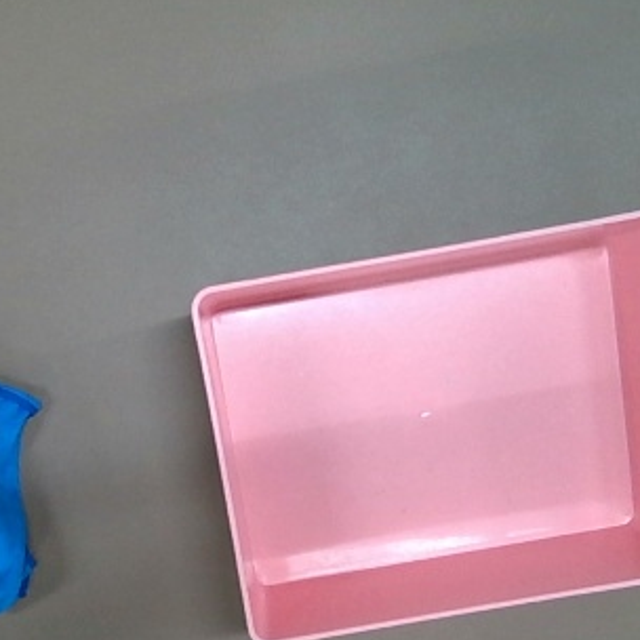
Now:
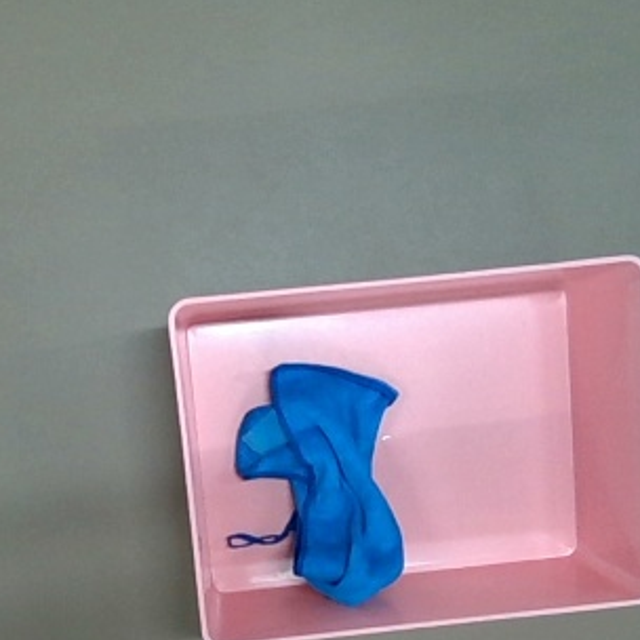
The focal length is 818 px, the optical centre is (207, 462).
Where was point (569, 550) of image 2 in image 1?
[626, 518]
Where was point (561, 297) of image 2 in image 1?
[602, 255]
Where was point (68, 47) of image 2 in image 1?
[67, 33]
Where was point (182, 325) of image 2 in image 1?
[205, 314]
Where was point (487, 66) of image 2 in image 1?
[509, 14]
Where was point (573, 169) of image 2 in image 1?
[609, 116]
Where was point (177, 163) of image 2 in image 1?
[189, 144]
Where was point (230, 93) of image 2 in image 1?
[239, 67]
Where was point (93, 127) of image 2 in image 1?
[99, 114]
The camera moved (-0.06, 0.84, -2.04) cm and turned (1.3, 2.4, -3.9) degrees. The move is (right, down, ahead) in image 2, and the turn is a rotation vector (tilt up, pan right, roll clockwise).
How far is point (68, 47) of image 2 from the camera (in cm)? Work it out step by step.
Match in image 1: (67, 33)
Lens distortion: small
Corrected for the turn = (67, 33) rotated by (-1.3, -2.4, 3.9) degrees = (62, 44)
Disparity in x = 62 - 68 = -6 px, too small to triangulate
Depth by eye ~ 59.8 cm
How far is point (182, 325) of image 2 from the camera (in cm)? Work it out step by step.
Match in image 1: (205, 314)
Lens distortion: small
Corrected for the turn = (205, 314) rotated by (-1.3, -2.4, 3.9) degrees = (180, 332)
Disparity in y = 332 - 325 = 7 px, too small to triangulate
Depth by eye ~ 60.4 cm
